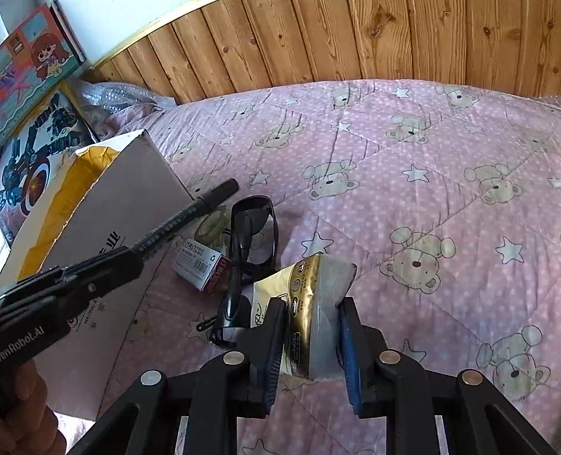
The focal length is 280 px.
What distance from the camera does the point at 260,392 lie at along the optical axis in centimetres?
6.9

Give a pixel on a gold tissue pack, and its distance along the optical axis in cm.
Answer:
(315, 288), 10.6 cm

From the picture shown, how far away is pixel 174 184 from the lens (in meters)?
0.30

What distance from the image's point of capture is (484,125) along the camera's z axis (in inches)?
10.69

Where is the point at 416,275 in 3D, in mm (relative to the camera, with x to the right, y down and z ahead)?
(108, 38, 198)

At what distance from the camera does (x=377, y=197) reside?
0.26 metres

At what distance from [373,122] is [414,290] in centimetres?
23.7

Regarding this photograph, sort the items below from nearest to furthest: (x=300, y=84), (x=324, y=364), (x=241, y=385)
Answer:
(x=241, y=385) → (x=324, y=364) → (x=300, y=84)

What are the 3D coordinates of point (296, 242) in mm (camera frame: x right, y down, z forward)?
(15, 14, 255)

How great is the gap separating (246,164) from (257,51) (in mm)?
267

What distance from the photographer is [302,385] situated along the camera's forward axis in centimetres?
17.6

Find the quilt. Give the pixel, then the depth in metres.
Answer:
(467,199), 0.221 metres

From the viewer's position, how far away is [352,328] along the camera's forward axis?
0.09 metres

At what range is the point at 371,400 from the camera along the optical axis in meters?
0.06

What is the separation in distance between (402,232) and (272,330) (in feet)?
0.57

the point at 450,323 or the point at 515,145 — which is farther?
the point at 515,145

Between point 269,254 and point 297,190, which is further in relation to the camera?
point 297,190

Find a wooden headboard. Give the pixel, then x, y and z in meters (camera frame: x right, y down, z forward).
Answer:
(400, 30), at (0.175, -0.310, 0.315)

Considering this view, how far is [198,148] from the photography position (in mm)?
431

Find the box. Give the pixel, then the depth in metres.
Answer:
(109, 217), 0.229 metres

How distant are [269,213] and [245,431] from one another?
0.19 metres
